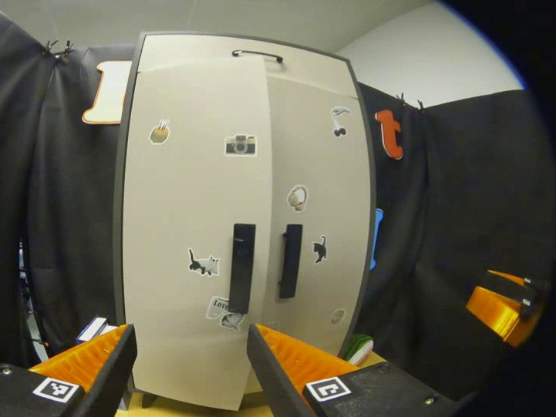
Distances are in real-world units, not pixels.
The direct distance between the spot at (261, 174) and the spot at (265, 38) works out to 0.434 m.
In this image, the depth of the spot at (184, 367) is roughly 0.333 m.
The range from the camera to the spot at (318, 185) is 0.457 m.
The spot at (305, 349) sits 0.114 m from the camera.
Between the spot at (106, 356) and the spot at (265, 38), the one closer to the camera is the spot at (106, 356).
